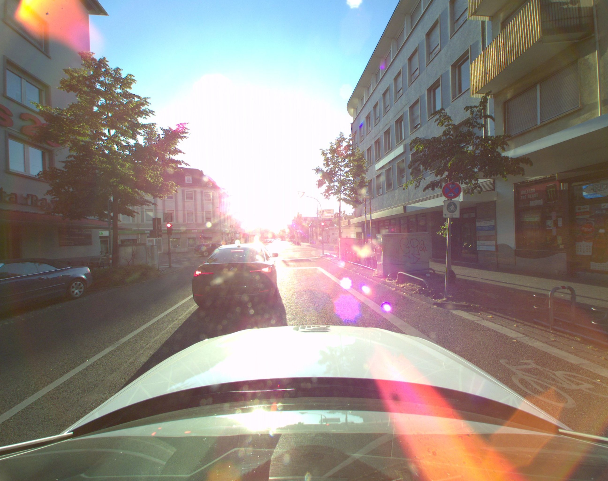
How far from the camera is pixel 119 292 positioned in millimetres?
7845

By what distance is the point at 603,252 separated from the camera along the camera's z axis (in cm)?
635

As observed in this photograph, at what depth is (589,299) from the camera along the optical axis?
4.88m

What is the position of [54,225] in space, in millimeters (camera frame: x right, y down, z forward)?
(-10234, -535, 9165)

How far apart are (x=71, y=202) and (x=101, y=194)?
1118mm

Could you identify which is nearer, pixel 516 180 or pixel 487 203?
pixel 516 180

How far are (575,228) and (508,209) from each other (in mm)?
2130

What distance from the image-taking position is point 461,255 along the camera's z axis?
14723 millimetres

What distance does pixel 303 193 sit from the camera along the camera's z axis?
71.4ft

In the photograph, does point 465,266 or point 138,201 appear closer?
point 465,266

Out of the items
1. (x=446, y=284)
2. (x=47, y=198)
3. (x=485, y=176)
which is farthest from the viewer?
(x=47, y=198)

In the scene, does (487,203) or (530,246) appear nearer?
(530,246)

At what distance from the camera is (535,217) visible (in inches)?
316

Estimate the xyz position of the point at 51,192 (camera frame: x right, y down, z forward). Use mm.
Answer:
(-10725, -1928, 9522)

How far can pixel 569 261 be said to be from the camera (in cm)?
703

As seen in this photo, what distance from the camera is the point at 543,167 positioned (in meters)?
7.69

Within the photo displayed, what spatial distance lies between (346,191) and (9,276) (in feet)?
53.7

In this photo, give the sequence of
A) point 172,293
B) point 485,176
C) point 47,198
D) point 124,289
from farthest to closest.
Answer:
point 47,198 > point 124,289 > point 172,293 > point 485,176

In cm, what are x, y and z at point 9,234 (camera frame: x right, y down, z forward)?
(-1250, -20, 953)

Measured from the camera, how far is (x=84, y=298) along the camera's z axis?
7.08 metres

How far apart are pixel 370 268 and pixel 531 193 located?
633cm

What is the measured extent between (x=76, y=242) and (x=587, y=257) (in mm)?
21273

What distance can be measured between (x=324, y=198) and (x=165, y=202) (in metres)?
32.4
